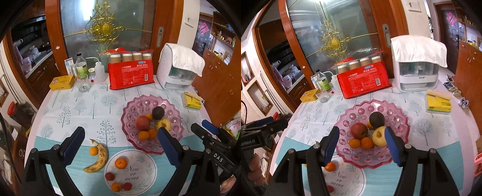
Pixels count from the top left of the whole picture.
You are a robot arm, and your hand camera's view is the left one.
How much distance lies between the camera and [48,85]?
4.155 feet

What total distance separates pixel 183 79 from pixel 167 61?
159mm

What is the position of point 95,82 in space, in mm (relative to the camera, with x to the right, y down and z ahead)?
(-163, -131, 594)

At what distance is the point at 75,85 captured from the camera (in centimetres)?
57.5

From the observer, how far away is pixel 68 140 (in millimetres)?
78

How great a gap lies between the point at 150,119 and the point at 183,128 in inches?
6.19

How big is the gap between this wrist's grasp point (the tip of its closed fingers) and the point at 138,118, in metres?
0.251

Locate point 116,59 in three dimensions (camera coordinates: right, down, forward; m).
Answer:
(-0.021, -0.224, 0.452)

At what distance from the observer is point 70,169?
0.859 feet

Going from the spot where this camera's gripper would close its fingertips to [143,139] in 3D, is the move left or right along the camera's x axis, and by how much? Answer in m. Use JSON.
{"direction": "right", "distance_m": 0.088}

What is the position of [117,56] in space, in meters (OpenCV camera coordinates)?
(-0.015, -0.243, 0.446)

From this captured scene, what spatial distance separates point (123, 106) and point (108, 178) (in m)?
0.342

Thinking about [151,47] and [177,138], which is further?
[151,47]

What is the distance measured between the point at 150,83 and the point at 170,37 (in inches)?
14.47

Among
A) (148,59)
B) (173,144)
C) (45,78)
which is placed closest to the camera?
(173,144)

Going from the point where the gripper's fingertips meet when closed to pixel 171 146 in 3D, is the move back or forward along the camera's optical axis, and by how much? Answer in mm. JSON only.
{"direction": "back", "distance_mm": 58}

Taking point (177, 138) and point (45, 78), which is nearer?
point (177, 138)

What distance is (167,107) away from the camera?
0.412 metres

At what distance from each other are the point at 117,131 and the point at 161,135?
0.310m

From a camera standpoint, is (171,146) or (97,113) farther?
(97,113)

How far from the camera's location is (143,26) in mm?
440

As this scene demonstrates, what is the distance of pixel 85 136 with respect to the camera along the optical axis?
36.4 centimetres

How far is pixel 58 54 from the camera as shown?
1.687 feet

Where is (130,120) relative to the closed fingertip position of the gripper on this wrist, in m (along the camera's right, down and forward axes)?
(0.045, 0.041, 0.255)

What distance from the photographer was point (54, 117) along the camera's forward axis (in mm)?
412

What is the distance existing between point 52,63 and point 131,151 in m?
1.865

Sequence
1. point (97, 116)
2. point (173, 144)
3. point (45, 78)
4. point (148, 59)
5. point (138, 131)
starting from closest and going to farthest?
point (173, 144) → point (138, 131) → point (97, 116) → point (148, 59) → point (45, 78)
